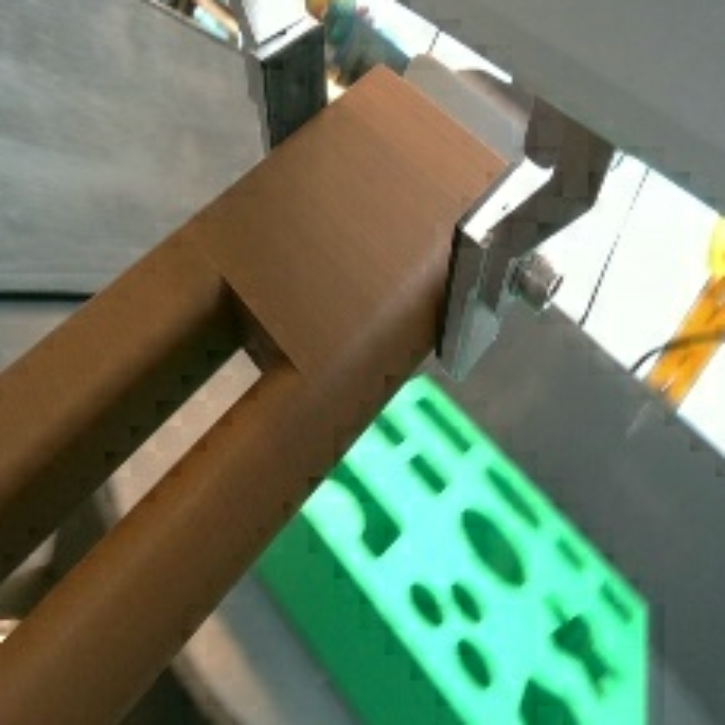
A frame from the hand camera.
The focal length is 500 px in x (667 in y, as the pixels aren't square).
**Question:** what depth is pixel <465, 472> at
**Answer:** 391 millimetres or so.

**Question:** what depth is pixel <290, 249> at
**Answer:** 118 millimetres or so.

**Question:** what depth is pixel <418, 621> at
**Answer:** 255 millimetres or so.

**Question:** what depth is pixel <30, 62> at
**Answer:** 347 millimetres or so.

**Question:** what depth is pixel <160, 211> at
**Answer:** 422 millimetres or so.

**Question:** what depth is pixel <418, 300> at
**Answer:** 115 millimetres or so.

